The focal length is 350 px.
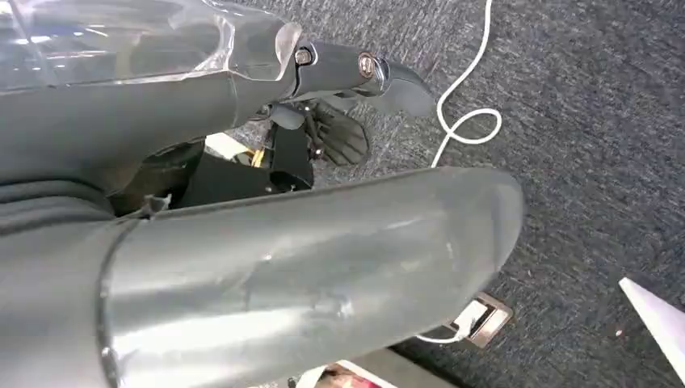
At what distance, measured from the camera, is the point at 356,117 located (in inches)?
28.12

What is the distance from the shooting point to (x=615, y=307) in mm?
696

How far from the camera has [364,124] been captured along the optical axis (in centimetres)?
71.4

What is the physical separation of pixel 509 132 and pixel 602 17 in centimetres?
22.7

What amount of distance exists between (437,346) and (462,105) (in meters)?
0.555

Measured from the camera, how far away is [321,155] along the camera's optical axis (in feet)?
2.403

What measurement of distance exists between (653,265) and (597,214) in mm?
148

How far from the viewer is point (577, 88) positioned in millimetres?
600

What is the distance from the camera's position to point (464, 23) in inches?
24.24

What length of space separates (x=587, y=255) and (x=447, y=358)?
1.268 feet

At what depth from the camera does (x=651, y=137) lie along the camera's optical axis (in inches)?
23.46

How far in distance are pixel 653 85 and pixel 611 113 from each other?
0.070 meters

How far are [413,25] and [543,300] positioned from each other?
0.618 m

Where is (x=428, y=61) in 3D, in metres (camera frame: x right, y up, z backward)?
(0.151, 0.254, -0.649)

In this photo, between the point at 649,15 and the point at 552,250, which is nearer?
the point at 649,15

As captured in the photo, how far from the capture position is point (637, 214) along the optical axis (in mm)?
637

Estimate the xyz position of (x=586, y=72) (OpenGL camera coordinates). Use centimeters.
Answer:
(41.1, 21.3, -59.1)

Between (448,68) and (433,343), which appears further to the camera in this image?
(433,343)

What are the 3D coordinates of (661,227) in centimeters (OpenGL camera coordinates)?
(58.0, -5.9, -63.3)

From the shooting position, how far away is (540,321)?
0.742 meters
